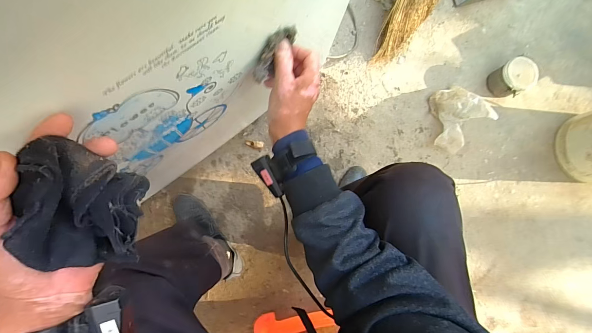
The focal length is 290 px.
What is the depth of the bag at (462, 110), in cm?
85.0
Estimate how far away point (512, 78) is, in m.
0.85
